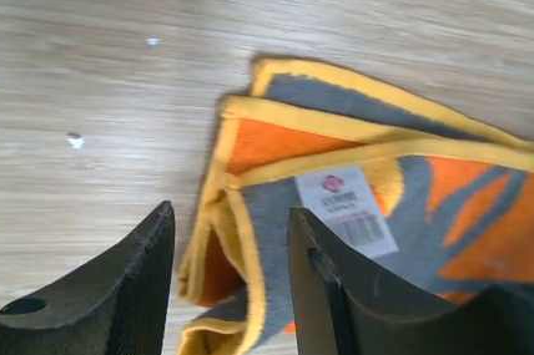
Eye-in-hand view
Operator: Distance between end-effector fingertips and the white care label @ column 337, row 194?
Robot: That's about 8.3 cm.
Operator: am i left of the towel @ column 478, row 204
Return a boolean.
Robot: True
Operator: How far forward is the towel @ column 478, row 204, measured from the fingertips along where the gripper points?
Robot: About 6.6 cm.
